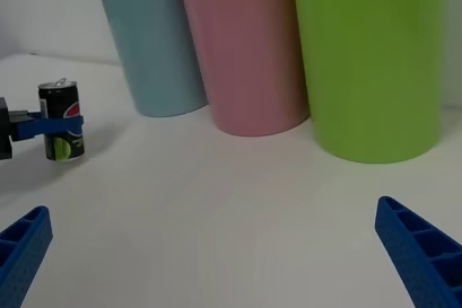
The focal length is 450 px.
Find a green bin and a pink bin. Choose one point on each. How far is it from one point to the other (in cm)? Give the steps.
Green bin: pixel (373, 34), depth ≈ 40.1 cm
Pink bin: pixel (243, 22), depth ≈ 49.7 cm
Offset in the image plane ≈ 11.4 cm
Depth offset = 49.7 − 40.1 = 9.6 cm
Straight-line distance = √(offset in the image plane² + depth offset²) = √(11.4² + 9.6²) = 14.9 cm
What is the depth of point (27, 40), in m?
1.06
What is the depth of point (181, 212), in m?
0.46
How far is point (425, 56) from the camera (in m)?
0.41
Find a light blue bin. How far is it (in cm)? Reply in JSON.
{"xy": [145, 11], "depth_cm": 59.9}
